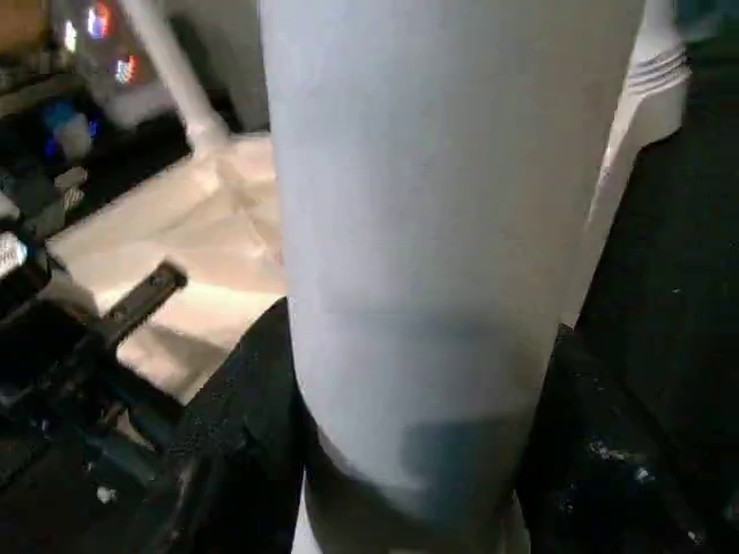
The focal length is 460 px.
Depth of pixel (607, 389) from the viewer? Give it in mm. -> 70 mm.
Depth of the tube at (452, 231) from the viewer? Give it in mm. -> 51 mm.
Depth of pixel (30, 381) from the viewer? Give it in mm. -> 181 mm.
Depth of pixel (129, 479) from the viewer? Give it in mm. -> 185 mm.
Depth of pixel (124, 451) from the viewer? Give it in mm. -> 190 mm.
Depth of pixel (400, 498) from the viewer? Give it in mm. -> 70 mm.
